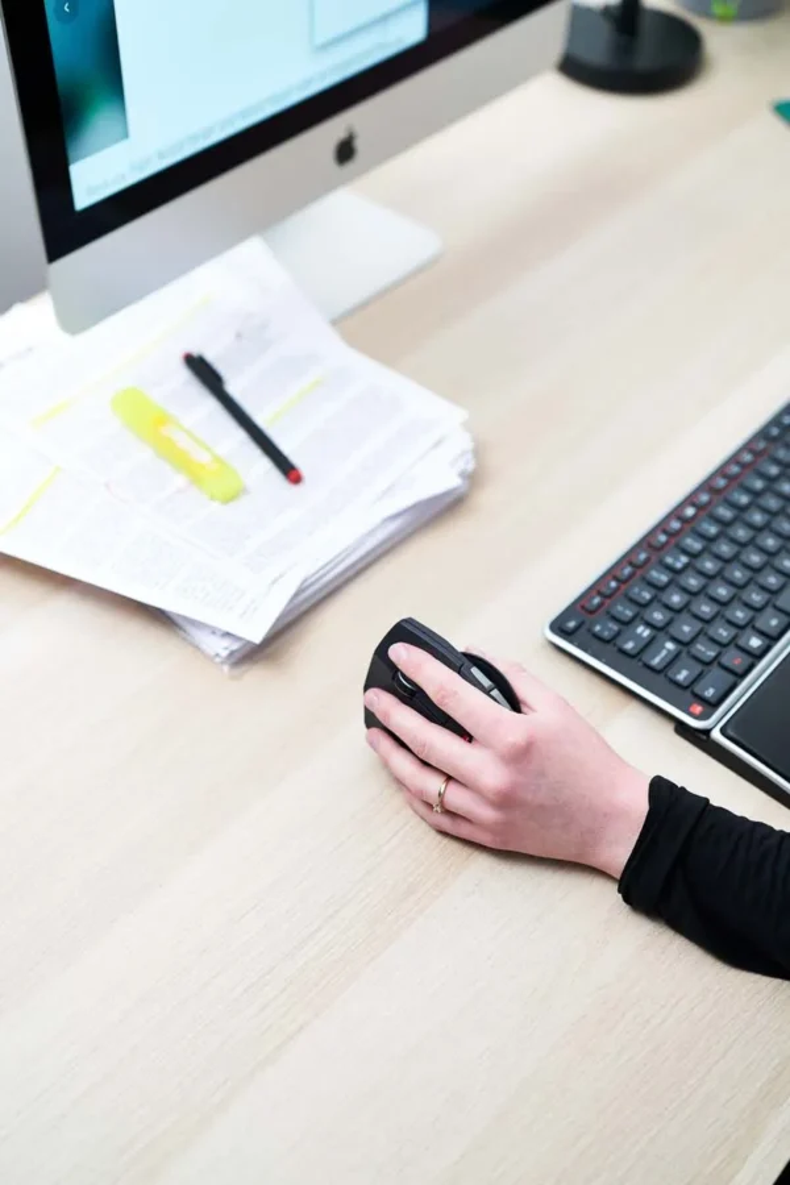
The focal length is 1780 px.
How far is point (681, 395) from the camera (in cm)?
139.4
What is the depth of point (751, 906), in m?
1.065
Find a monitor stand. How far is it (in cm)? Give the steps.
Pixel: (350, 250)
Edge pixels: (274, 252), (441, 249)
Size in the image = √((441 − 274)² + (252 − 249)²) = 167 px
Physical size ≈ 14.2 cm
Distance from the camera = focal length × physical size ÷ size in the image = 1780 × 14.2 ÷ 167 = 151.4 cm
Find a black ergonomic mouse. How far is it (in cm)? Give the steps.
Pixel: (445, 656)
Edge pixels: (371, 662), (518, 697)
Size in the image = √((518 − 371)² + (697 − 662)²) = 151 px
Physical size ≈ 9.5 cm
Distance from the camera = focal length × physical size ÷ size in the image = 1780 × 9.5 ÷ 151 = 112.0 cm
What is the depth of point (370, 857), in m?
1.107
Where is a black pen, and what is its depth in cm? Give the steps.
Pixel: (241, 416)
Edge pixels: (187, 354), (300, 483)
Size in the image = √((300 − 187)² + (483 − 354)²) = 171 px
Physical size ≈ 12.7 cm
Distance from the camera = focal length × physical size ÷ size in the image = 1780 × 12.7 ÷ 171 = 132.2 cm
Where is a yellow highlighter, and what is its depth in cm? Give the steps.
Pixel: (177, 445)
Edge pixels: (117, 394), (237, 497)
Size in the image = √((237 − 117)² + (497 − 394)²) = 158 px
Physical size ≈ 11.4 cm
Distance from the camera = focal length × physical size ÷ size in the image = 1780 × 11.4 ÷ 158 = 128.4 cm
